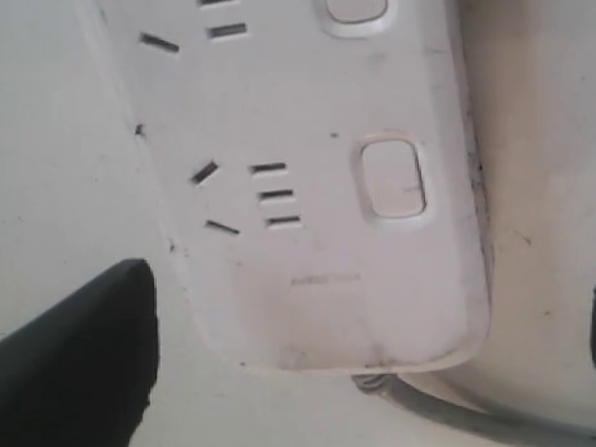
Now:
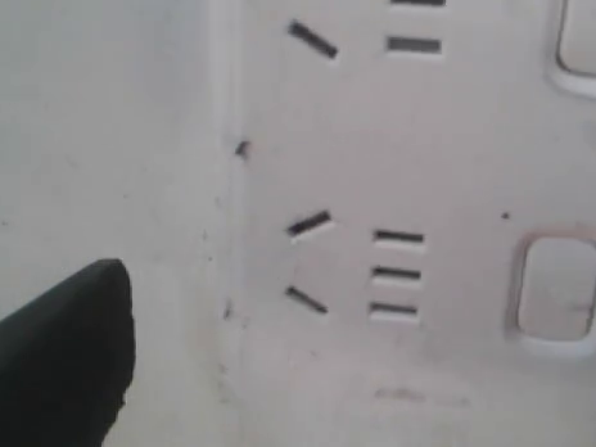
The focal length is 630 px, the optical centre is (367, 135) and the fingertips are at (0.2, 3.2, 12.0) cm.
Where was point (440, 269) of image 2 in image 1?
[305, 185]
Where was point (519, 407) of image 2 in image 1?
[392, 269]
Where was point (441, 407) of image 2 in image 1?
[340, 283]
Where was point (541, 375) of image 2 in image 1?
[400, 243]
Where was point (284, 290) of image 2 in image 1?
[204, 224]
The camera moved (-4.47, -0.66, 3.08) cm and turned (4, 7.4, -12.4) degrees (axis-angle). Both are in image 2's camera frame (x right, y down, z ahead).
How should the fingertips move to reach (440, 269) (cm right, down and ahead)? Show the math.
Same point in image 1: (305, 185)
Lens distortion: small
With the camera's turn undone = (305, 185) rotated by (-4, -7.4, 12.4) degrees = (207, 207)
Parallax in x = 207 - 440 = -233 px
Pixels from centre = 207 - 367 = -160 px
Depth = (focal length × move right - pixels from centre × move ahead) / parallax = (630 × (-4.47) - (-160) × 3.08) / (-233) = (-2816.1 - (-492.8)) / (-233) = -2323.3 / (-233) = 10.0 cm
Right of the camera = (x - centre x) × depth / focal length = (440 - 367) × 10.0 / 630 = 1.2 cm
Down from the camera = (y - centre y) × depth / focal length = (269 - 135) × 10.0 / 630 = 2.1 cm
From the fingertips = (right, down, depth) - fingertips = (1.2, 2.1, 10.0) - (0.2, 3.2, 12.0) = (1.0, -1.1, -2.0) cm
Would the fingertips close on that exact spot? maybe
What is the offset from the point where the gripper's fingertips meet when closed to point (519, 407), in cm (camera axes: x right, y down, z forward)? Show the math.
Same point in image 1: (392, 269)
Lens distortion: small
With the camera's turn undone = (392, 269) rotated by (-4, -7.4, 12.4) degrees = (276, 310)
Parallax in x = 276 - 519 = -243 px
Pixels from centre = 276 - 367 = -91 px
Depth = (focal length × move right - pixels from centre × move ahead) / parallax = (630 × (-4.47) - (-91) × 3.08) / (-243) = (-2816.1 - (-280.28)) / (-243) = -2535.82 / (-243) = 10.4 cm
Right of the camera = (x - centre x) × depth / focal length = (519 - 367) × 10.4 / 630 = 2.5 cm
Down from the camera = (y - centre y) × depth / focal length = (407 - 135) × 10.4 / 630 = 4.5 cm
From the fingertips = (right, down, depth) - fingertips = (2.5, 4.5, 10.4) - (0.2, 3.2, 12.0) = (2.3, 1.3, -1.6) cm
Would the fingertips close on that exact spot? maybe
